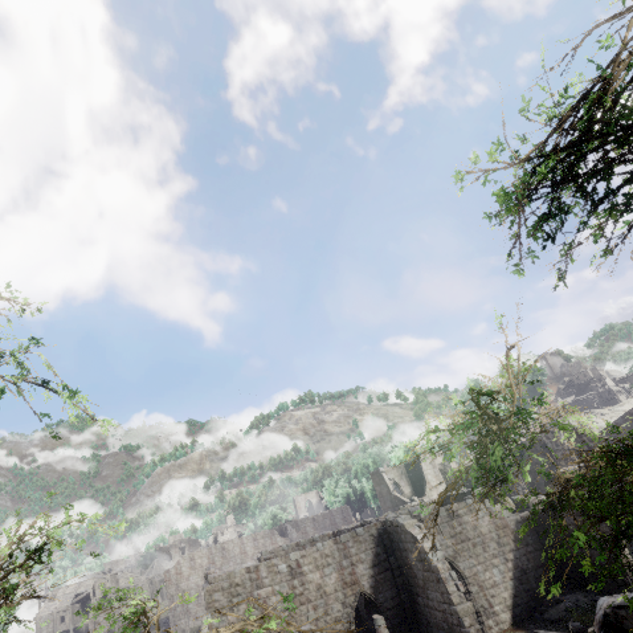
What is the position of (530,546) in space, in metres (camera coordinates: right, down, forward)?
(12.49, 13.69, 25.71)

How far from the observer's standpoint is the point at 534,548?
25.7m

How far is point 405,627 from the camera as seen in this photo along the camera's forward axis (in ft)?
71.7

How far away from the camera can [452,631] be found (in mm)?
18790

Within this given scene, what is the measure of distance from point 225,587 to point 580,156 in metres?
23.7

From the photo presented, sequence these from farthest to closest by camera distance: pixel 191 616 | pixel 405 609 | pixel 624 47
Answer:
1. pixel 191 616
2. pixel 405 609
3. pixel 624 47

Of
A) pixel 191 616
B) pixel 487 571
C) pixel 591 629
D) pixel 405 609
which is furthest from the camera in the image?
pixel 191 616

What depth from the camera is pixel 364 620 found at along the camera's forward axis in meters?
29.0

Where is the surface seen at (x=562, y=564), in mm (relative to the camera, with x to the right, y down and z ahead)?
(13958, 14368, 25091)

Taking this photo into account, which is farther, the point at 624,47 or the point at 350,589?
the point at 350,589

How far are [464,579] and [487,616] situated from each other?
6.68ft

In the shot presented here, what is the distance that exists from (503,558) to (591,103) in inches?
1134

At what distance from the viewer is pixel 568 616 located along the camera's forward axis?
2185 centimetres

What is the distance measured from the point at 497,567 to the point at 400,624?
22.2ft

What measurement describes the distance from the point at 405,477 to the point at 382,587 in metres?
29.2

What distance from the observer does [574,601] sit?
22.5 meters

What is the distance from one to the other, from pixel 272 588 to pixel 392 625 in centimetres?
657

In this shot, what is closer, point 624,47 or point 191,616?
point 624,47

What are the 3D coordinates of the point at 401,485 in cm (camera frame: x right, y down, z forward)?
(965, 1979, 4951)

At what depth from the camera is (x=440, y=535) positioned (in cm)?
2468

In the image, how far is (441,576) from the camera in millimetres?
18969

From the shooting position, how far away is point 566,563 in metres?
24.8
